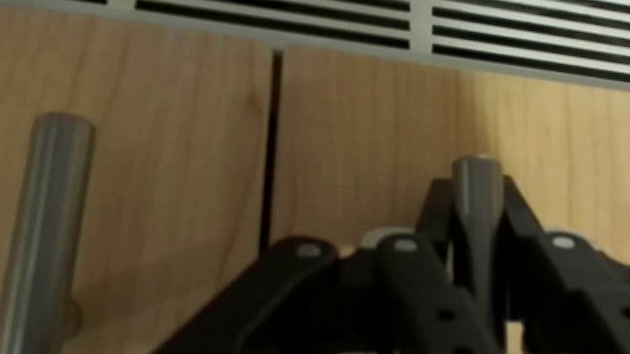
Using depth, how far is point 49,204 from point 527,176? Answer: roughly 0.128 metres
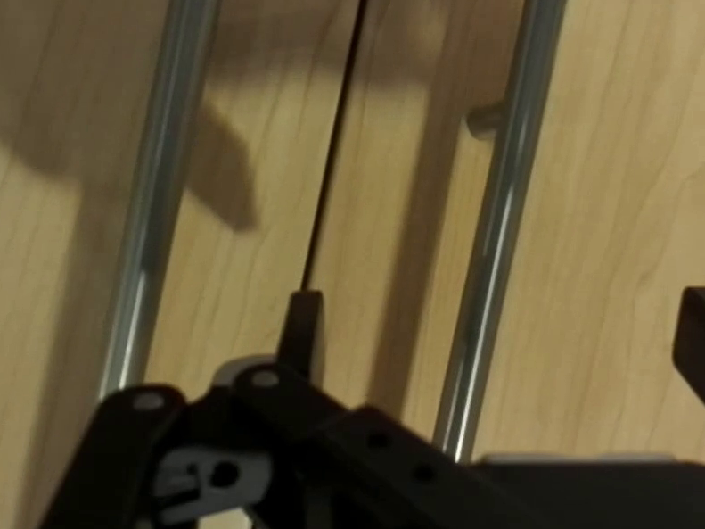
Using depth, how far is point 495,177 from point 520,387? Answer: roughly 0.079 metres
